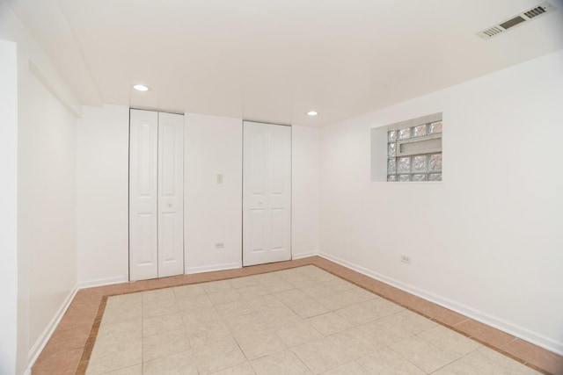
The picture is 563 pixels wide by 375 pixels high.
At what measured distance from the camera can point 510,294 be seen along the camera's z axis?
228cm

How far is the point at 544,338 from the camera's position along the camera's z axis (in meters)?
2.08

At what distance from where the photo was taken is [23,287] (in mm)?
1652

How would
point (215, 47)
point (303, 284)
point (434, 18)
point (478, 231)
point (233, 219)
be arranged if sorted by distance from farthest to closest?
point (233, 219) > point (303, 284) > point (478, 231) > point (215, 47) > point (434, 18)

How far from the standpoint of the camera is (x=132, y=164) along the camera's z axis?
137 inches

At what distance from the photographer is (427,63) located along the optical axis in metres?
2.21

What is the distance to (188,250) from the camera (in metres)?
3.76

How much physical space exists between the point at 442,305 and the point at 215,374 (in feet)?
7.75

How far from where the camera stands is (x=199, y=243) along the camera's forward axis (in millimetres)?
3820

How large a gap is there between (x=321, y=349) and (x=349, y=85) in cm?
245

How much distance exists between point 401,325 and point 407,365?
1.86 feet

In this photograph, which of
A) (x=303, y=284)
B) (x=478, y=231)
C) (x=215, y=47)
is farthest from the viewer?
(x=303, y=284)

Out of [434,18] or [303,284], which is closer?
[434,18]

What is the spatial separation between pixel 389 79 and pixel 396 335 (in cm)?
233

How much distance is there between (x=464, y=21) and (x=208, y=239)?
3636 mm

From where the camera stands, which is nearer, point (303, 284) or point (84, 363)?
point (84, 363)

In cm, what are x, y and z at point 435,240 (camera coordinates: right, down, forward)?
(169, 58, 287)

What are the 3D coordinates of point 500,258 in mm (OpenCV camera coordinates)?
(1958, 638, 2350)

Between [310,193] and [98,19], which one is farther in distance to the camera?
[310,193]

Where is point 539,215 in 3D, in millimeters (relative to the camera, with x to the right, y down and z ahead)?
(2082, 227, 2115)

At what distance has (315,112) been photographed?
3758 mm

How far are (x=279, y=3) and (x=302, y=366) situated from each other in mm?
2336

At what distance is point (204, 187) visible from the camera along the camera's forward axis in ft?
12.7
